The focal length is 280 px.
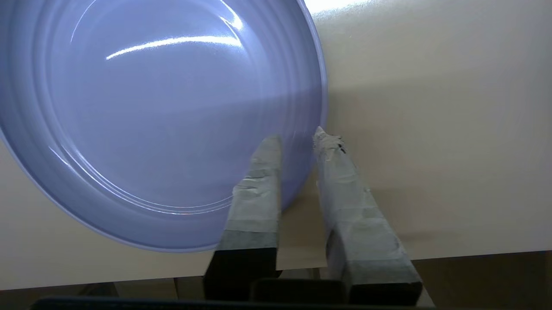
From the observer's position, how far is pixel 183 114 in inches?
7.21

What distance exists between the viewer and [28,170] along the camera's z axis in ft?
0.568

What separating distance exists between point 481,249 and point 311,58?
0.183 metres

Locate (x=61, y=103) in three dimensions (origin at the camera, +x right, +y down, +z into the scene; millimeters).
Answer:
(-141, -34, 184)

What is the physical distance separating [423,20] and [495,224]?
148 mm

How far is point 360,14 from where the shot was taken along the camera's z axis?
16.2cm

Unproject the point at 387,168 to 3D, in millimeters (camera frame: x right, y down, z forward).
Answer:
(74, 8, 188)

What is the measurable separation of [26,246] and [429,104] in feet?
1.042

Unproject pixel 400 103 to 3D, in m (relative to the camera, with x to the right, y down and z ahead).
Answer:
(0.078, -0.033, 0.176)

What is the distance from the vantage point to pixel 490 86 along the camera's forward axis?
0.169 meters

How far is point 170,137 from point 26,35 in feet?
0.337

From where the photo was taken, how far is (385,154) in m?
0.186

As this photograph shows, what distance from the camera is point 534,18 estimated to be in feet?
0.516

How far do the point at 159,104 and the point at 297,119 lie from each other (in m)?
0.090

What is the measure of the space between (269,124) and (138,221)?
0.375ft

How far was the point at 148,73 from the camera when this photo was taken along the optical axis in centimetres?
17.7

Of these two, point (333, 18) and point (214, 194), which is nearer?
point (333, 18)

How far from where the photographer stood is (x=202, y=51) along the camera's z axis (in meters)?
0.171

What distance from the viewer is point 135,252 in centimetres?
22.1
